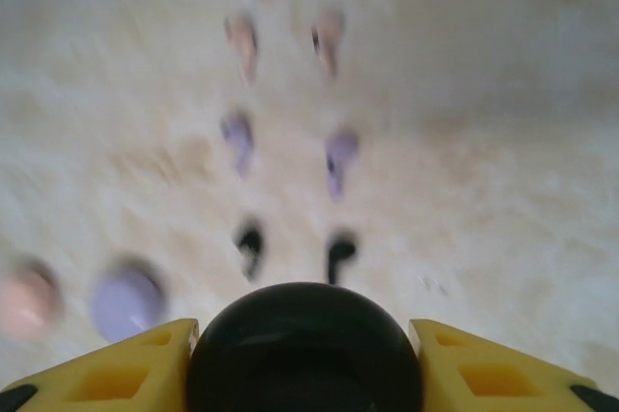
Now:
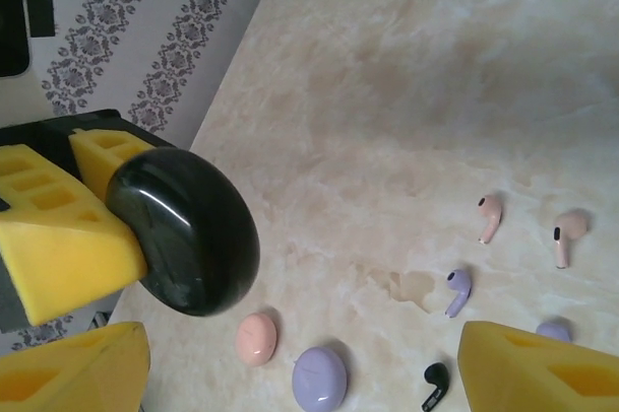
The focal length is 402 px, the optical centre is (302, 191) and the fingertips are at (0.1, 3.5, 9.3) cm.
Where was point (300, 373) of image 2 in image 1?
[103, 313]
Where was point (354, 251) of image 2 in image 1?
[101, 144]
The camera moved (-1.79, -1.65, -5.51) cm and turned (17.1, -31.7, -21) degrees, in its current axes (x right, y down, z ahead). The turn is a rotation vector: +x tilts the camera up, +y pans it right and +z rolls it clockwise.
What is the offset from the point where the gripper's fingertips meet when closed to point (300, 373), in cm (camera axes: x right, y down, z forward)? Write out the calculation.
Same point in image 1: (103, 313)
Lens distortion: small, but the shift is too small to rely on once the turn is undone
Depth ≈ 31.5 cm
Right of the camera ≈ -0.1 cm
Down from the camera ≈ 14.5 cm
Offset = (right, down, depth) − fingertips = (-0.1, 14.5, 31.5) − (0.1, 3.5, 9.3) = (-0.2, 11.0, 22.2) cm
Would closing now pinch that exact spot? no
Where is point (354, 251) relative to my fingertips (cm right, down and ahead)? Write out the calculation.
Same point in image 1: (101, 144)
Lens distortion: small, but the shift is too small to rely on once the turn is undone
Depth ≈ 35.3 cm
Right of the camera = (x − centre x) × depth ÷ focal length = (354 − 302) × 35.3 ÷ 402 = 4.6 cm
Down from the camera = (y − centre y) × depth ÷ focal length = (251 − 191) × 35.3 ÷ 402 = 5.3 cm
Offset = (right, down, depth) − fingertips = (4.6, 5.3, 35.3) − (0.1, 3.5, 9.3) = (4.5, 1.8, 26.0) cm
Would closing now pinch that exact spot? no
